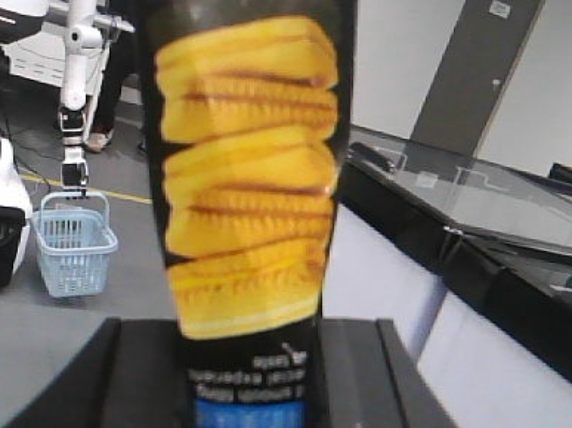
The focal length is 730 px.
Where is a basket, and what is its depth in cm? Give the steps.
Pixel: (77, 239)
Endpoints: (68, 193), (85, 295)
Span in the image = √((85 - 68)² + (295 - 193)²) = 103 px
Actual span ≈ 32.6 cm
Depth = focal length · actual span / span in the image = 730 · 32.6 / 103 = 231.0 cm
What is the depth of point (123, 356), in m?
0.097
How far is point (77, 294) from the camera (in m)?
2.280
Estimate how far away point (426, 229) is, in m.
1.234
